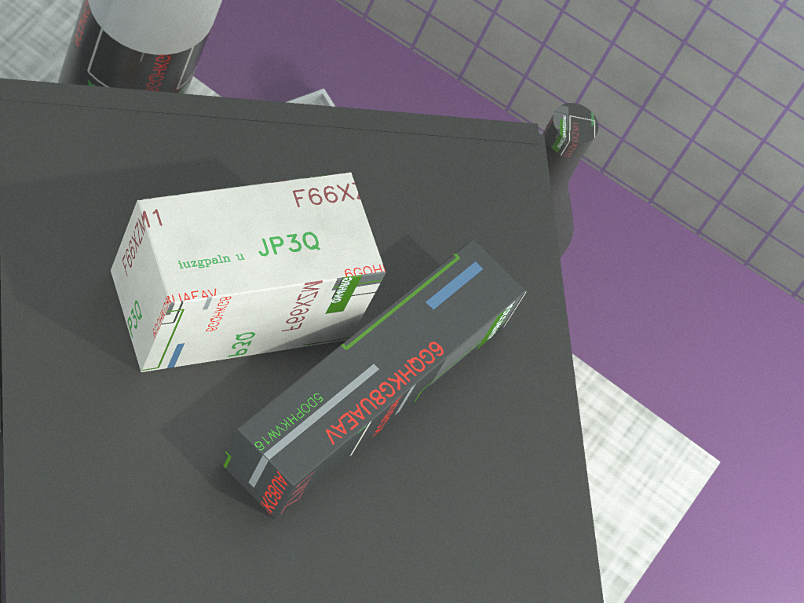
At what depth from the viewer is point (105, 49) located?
6.179 feet

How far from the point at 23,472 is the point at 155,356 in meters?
0.095

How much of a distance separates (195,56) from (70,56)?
94mm

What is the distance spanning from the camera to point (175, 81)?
1.914 metres

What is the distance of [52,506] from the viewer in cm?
144.8

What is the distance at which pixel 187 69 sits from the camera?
1.912 metres

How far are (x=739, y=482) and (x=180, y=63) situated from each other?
50.5 cm

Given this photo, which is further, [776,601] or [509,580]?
[776,601]

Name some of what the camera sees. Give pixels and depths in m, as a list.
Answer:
- box (246, 270): 1.461 m

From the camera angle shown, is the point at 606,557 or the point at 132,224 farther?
the point at 606,557

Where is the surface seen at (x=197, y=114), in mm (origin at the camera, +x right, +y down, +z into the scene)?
(-116, -106, 1593)

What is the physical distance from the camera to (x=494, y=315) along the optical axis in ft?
5.024

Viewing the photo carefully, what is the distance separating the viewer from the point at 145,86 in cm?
190.6

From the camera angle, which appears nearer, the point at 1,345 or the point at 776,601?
the point at 1,345

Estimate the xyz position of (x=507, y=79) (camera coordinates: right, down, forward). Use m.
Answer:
(0.088, -0.184, 2.333)

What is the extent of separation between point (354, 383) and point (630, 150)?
87.8 cm

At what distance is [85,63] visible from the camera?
191.2 centimetres

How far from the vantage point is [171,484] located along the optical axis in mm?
1474
